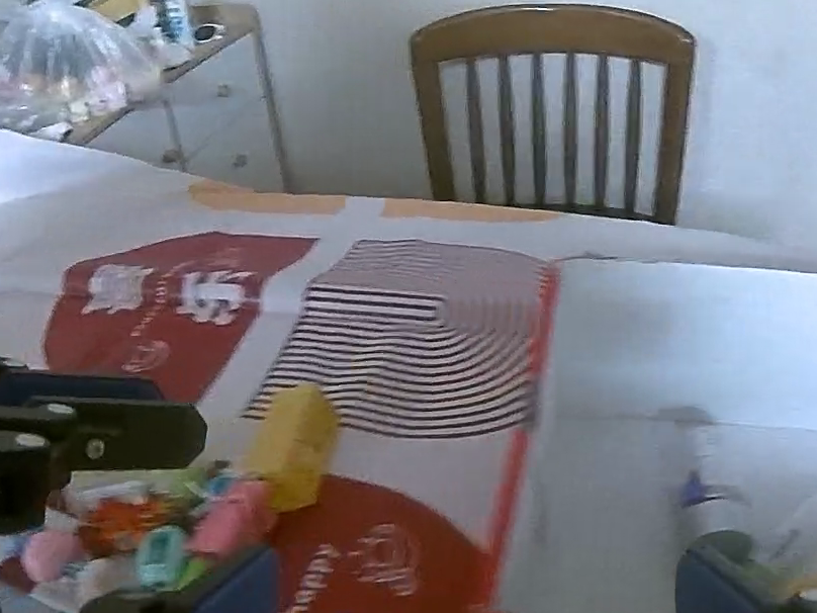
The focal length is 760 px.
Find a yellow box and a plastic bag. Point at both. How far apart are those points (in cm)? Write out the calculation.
Yellow box: at (296, 437), depth ~ 41.2 cm
Plastic bag: at (61, 67), depth ~ 87.1 cm
Gap in the image plane ~ 67.4 cm
Depth gap = 87.1 - 41.2 = 45.9 cm
Total distance = sqrt(gap in the image plane**2 + depth gap**2) = sqrt(67.4**2 + 45.9**2) = 81.5 cm
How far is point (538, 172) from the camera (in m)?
1.290
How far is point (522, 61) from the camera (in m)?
1.169
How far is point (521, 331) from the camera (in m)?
0.510
